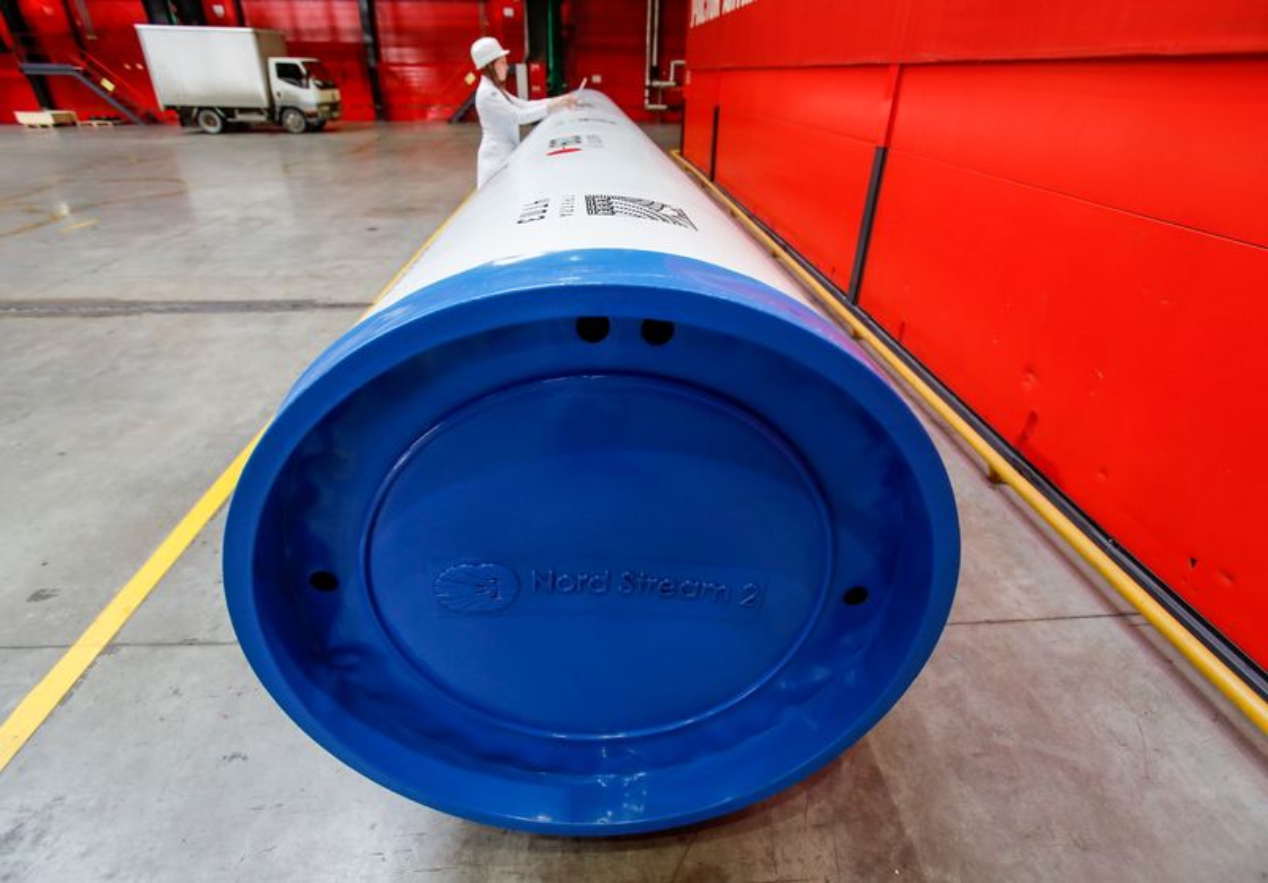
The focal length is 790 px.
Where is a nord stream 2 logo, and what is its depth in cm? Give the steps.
Position in the image: (599, 588)
Endpoints: (435, 585), (764, 592)
Apparent span = √((764 - 435)² + (592 - 585)²) = 329 px
Actual span ≈ 56.1 cm
Depth = focal length · actual span / apparent span = 790 · 56.1 / 329 = 134.7 cm
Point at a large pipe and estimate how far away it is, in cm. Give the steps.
Position in the image: (593, 511)
Endpoints: (225, 587), (929, 441)
Apparent span = √((929 - 225)² + (587 - 441)²) = 719 px
Actual span ≈ 120.5 cm
Depth = focal length · actual span / apparent span = 790 · 120.5 / 719 = 132.4 cm
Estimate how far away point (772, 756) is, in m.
1.403
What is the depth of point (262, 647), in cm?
126.9
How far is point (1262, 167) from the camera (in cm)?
166.3
